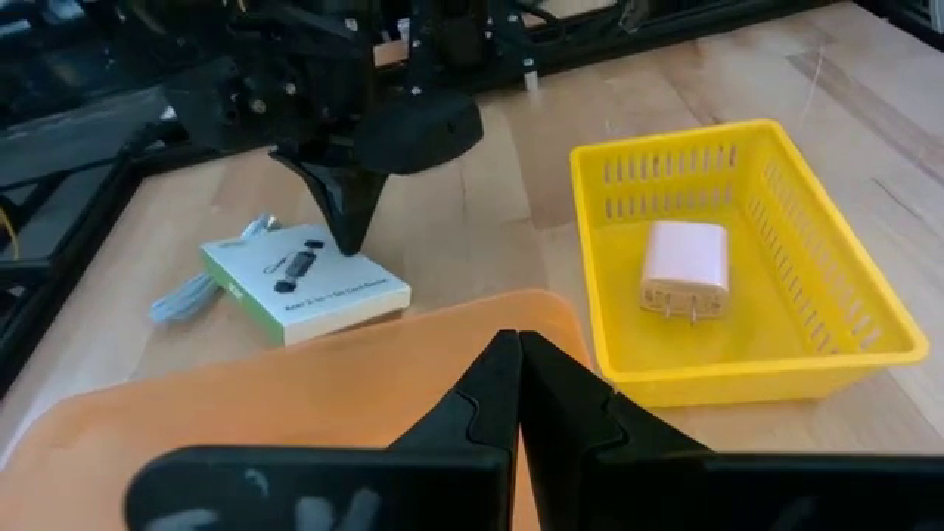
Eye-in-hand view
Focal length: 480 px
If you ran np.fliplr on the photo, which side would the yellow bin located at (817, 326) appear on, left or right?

left

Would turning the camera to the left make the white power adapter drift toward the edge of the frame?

yes

